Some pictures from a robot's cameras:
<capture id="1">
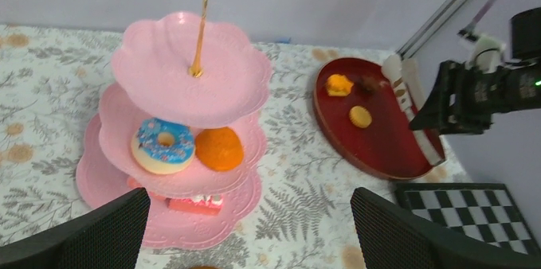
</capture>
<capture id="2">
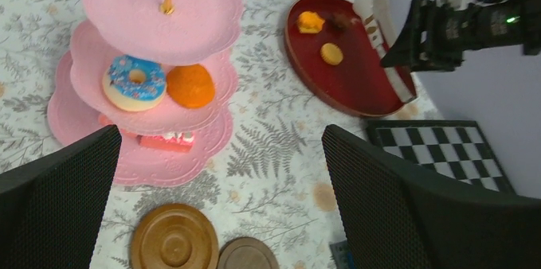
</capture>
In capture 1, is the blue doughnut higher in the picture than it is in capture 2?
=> no
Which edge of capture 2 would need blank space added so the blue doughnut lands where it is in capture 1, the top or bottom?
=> top
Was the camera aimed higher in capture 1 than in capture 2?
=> yes
